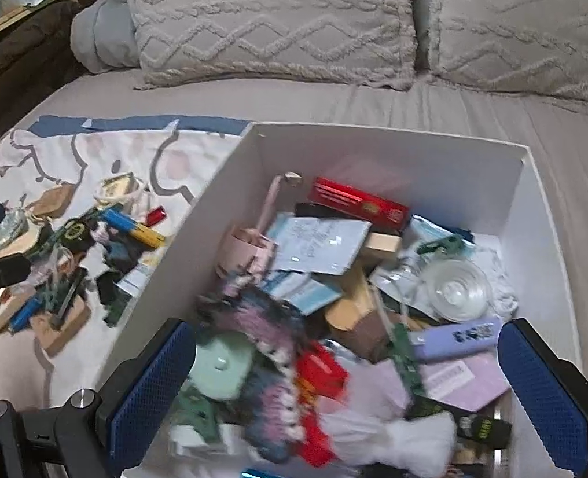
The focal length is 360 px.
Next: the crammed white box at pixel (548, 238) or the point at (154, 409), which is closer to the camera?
The point at (154, 409)
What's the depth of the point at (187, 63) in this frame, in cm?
70.7 centimeters
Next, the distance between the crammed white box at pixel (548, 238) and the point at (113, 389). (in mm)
249 millimeters
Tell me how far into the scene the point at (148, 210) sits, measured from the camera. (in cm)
42.6 centimeters
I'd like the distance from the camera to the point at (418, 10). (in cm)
57.0 centimeters
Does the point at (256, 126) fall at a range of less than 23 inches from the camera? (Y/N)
Y
